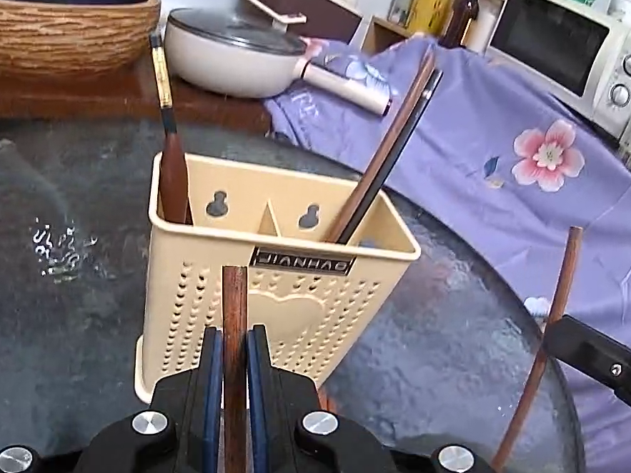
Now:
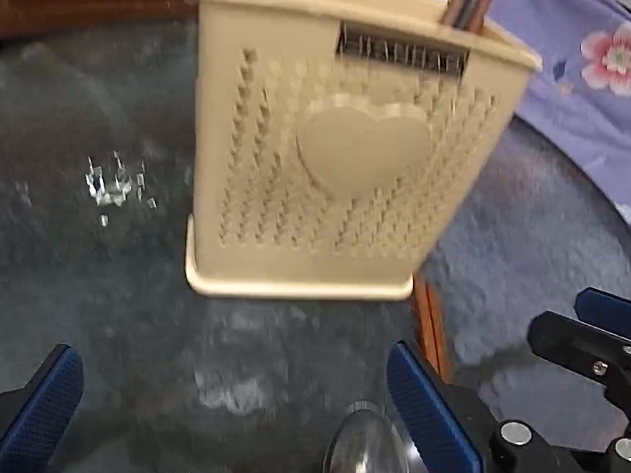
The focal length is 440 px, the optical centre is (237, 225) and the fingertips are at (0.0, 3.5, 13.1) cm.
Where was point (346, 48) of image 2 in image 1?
[259, 260]
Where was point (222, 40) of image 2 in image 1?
[167, 255]
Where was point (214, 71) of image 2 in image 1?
[161, 273]
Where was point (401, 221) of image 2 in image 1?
[305, 356]
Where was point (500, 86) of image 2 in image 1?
[382, 275]
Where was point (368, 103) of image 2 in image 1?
[274, 293]
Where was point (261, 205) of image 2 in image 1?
[194, 350]
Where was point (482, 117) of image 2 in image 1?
[366, 296]
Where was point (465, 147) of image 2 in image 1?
[352, 313]
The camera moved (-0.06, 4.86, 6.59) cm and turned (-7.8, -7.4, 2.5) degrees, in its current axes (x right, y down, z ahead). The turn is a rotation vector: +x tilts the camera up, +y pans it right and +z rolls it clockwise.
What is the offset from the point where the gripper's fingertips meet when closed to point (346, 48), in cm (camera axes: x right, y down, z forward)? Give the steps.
Match in image 1: (259, 260)
Lens distortion: too large to triangulate
Depth ≈ 14.0 cm
Right of the camera ≈ 3.8 cm
Down from the camera ≈ -6.1 cm
From the fingertips = (right, down, depth) - fingertips = (3.8, -6.1, 14.0) - (0.0, 3.5, 13.1) = (3.8, -9.6, 0.9) cm
Would the fingertips close on that exact spot? no
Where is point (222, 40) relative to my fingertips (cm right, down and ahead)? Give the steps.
Match in image 1: (167, 255)
Lens distortion: too large to triangulate
Depth ≈ 13.7 cm
Right of the camera ≈ -0.5 cm
Down from the camera ≈ -6.2 cm
From the fingertips = (right, down, depth) - fingertips = (-0.5, -6.2, 13.7) - (0.0, 3.5, 13.1) = (-0.5, -9.7, 0.6) cm
Would the fingertips close on that exact spot? no
